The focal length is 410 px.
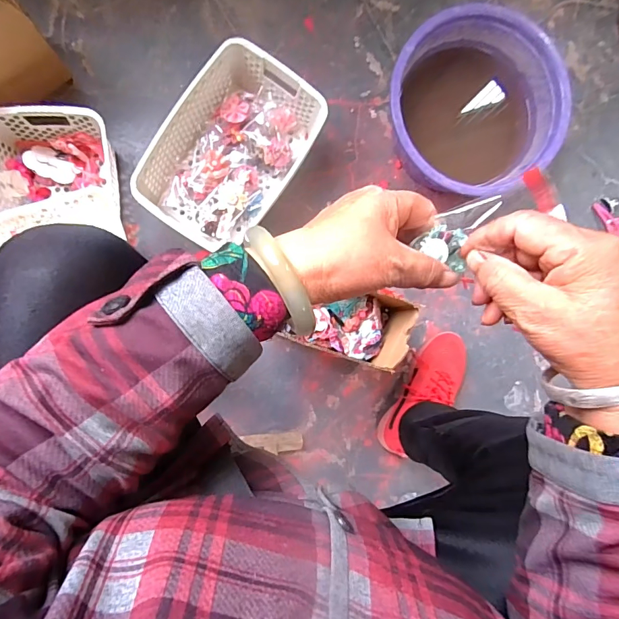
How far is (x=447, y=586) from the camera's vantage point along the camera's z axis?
242 millimetres

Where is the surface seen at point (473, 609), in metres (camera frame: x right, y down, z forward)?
(0.095, 0.176, 0.237)

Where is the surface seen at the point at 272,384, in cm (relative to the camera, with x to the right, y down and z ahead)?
(-7.0, 14.0, 73.5)

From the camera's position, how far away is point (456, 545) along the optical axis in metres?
0.368

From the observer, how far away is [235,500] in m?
0.252

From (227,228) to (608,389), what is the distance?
582 mm

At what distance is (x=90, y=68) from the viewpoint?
0.716 metres

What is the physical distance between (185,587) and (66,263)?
206 millimetres

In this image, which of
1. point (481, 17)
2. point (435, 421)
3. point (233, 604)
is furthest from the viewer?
point (481, 17)

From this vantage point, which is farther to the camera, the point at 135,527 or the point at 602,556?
the point at 602,556

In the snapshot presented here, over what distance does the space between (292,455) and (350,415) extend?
0.427 feet

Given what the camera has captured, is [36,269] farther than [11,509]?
Yes

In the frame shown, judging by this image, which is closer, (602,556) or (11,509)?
(11,509)

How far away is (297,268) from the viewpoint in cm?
23.4

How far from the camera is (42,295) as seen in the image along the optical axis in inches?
9.82

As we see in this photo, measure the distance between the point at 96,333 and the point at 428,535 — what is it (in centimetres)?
33.7

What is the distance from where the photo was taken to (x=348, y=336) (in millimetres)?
680

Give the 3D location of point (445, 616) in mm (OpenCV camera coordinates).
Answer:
(71, 164, 214)

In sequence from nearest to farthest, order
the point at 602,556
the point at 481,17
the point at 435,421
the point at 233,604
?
the point at 233,604
the point at 602,556
the point at 435,421
the point at 481,17

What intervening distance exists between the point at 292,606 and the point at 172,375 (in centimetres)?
12.9

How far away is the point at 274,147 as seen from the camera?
693 millimetres

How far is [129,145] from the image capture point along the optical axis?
28.41 inches

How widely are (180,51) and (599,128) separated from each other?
802 mm
